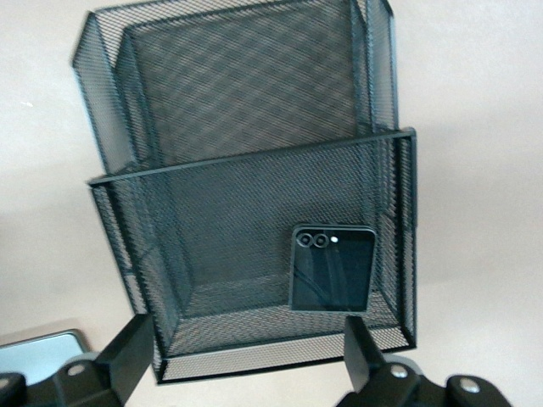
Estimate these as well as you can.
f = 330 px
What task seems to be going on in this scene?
The robot seems to be moving phones into or out of a mesh organizer.
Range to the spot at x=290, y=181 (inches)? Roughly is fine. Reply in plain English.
Around 16 inches.
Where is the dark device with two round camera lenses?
It is in the front compartment of the black mesh basket.
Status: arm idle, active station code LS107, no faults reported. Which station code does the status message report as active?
Station code LS107
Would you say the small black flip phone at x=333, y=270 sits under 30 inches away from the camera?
yes
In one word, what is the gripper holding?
Nothing
